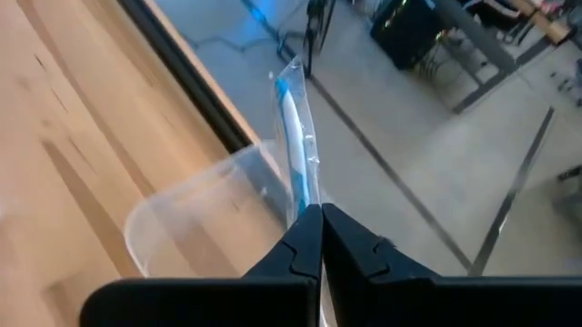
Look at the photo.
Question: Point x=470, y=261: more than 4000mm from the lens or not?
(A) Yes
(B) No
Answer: (B)

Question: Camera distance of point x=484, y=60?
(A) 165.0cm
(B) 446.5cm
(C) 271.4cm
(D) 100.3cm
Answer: (C)

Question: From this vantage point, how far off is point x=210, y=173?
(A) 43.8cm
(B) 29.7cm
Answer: (B)

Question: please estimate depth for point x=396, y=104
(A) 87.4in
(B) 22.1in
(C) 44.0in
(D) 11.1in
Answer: (A)

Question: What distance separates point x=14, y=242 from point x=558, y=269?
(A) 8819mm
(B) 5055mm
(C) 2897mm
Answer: (C)

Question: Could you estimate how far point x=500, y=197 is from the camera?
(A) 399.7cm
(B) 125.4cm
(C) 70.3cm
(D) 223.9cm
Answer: (D)

